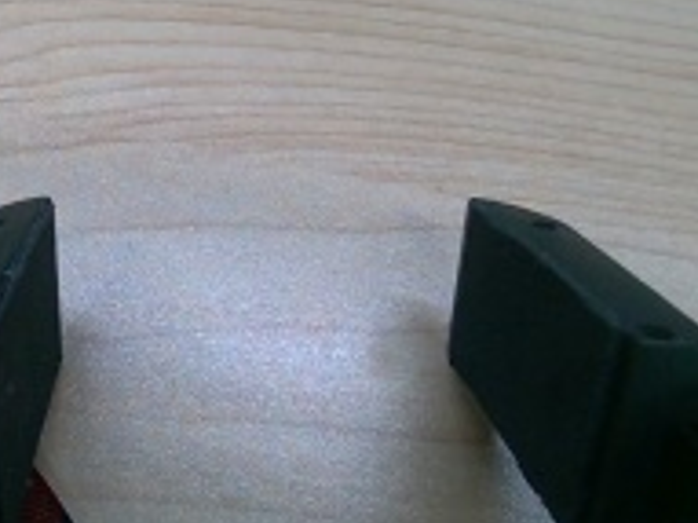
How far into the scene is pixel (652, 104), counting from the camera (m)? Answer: 0.141 m
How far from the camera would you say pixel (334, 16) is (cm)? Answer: 13.9 cm
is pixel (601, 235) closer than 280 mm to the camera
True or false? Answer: True
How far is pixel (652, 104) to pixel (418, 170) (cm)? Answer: 4.3 cm
